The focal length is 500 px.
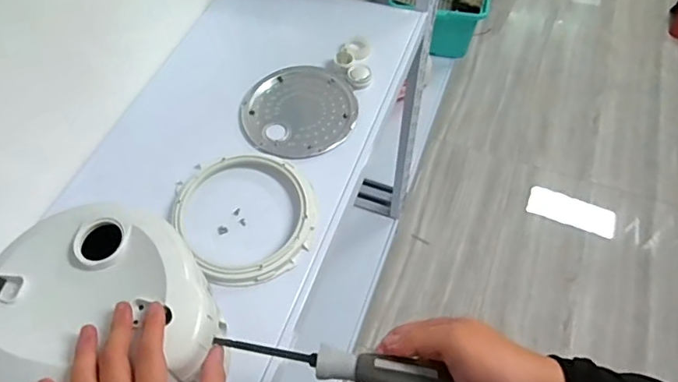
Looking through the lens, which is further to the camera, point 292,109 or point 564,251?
point 564,251

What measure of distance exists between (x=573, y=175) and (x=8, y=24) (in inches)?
73.89

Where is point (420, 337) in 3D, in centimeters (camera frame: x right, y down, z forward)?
(6.1, 11.1, 40.5)

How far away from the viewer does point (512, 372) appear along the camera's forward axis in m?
0.383

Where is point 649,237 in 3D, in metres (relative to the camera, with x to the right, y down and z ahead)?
(1.033, 0.148, 1.816)

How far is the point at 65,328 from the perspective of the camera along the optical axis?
15.97 inches

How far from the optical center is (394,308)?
1.668 metres

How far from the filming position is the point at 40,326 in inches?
15.97

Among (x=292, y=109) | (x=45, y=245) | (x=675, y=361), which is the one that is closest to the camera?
(x=45, y=245)

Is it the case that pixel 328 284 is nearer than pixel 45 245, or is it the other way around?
pixel 45 245

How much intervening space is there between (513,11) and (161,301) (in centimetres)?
271.1

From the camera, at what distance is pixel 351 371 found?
0.422m

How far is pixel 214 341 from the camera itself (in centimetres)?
44.5

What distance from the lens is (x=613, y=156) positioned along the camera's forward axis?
2024 mm

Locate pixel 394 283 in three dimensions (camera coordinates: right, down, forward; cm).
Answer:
(17.5, 29.7, 170.2)

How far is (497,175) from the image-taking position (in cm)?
193.3

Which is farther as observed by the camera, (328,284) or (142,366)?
(328,284)

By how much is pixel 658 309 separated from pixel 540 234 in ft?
1.264

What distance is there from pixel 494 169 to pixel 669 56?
120.2 cm

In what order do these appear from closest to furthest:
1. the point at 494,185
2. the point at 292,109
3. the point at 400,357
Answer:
the point at 400,357 < the point at 292,109 < the point at 494,185

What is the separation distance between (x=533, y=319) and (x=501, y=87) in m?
0.958

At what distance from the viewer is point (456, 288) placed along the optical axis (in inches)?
66.26

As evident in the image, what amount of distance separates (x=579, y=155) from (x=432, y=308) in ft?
2.872
